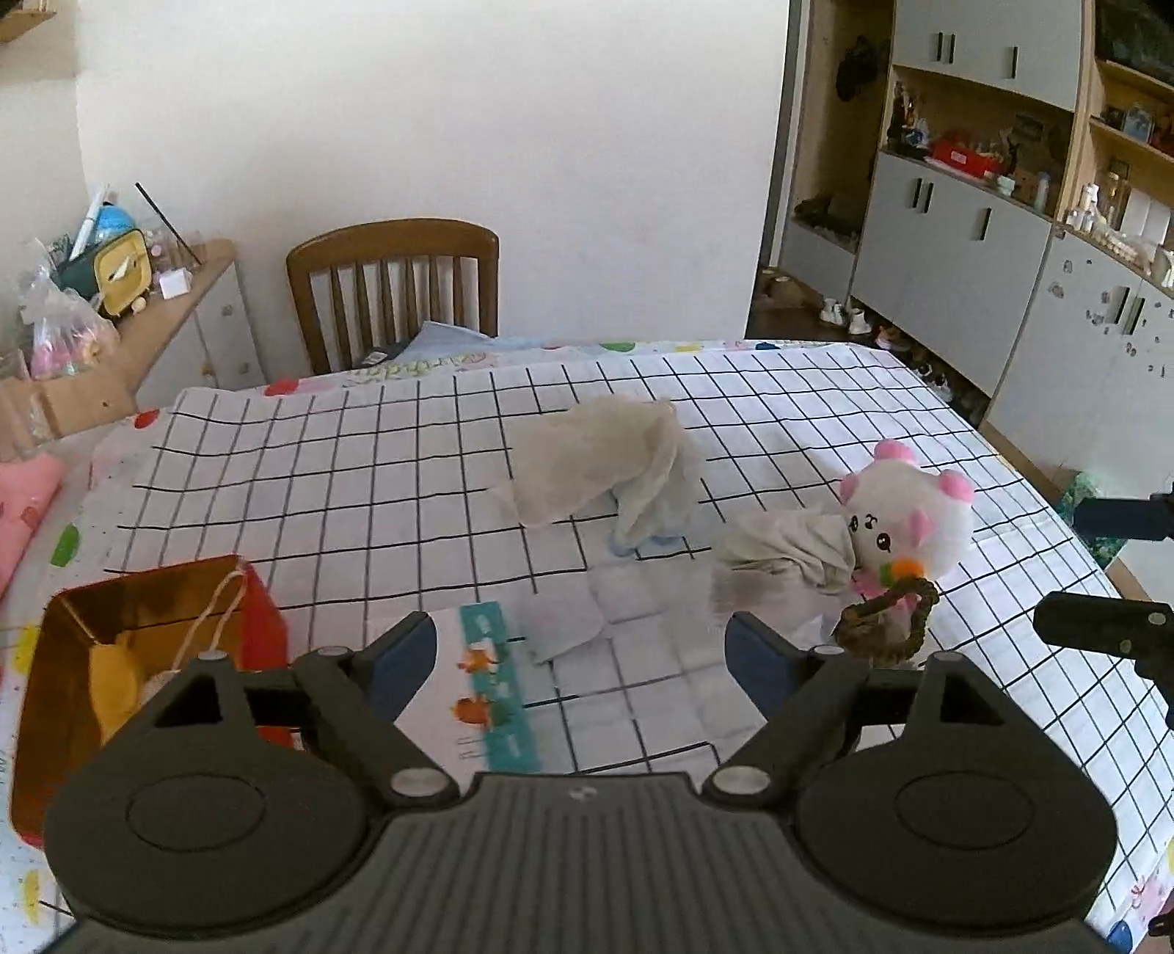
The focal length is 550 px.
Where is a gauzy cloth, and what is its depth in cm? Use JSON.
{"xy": [629, 448], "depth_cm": 39.6}
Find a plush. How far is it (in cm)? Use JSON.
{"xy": [910, 518], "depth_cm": 32.3}
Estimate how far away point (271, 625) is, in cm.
29.4
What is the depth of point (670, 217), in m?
1.202
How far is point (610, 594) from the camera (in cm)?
36.0
